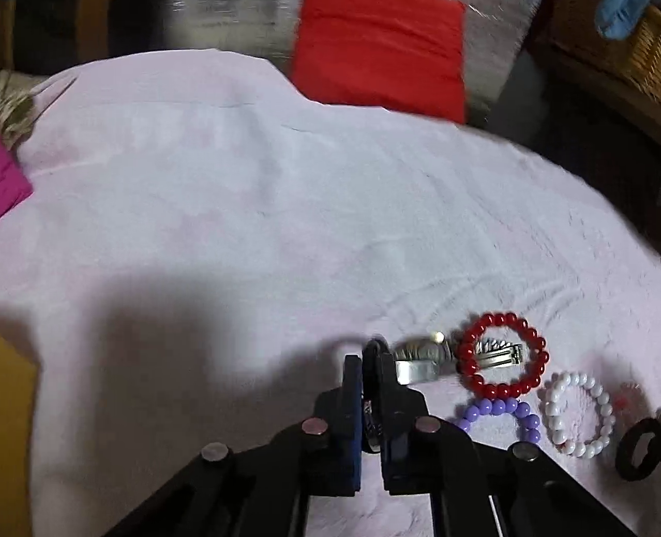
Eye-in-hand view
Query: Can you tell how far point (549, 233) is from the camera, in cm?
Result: About 28.3 cm.
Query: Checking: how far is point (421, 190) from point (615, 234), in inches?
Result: They're about 13.9 in apart.
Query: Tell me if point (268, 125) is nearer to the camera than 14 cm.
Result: no
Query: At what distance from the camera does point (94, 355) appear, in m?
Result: The depth is 0.138 m.
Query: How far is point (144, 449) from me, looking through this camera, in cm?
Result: Point (144, 449) sits about 11.4 cm away.
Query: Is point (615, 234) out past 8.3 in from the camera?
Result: yes
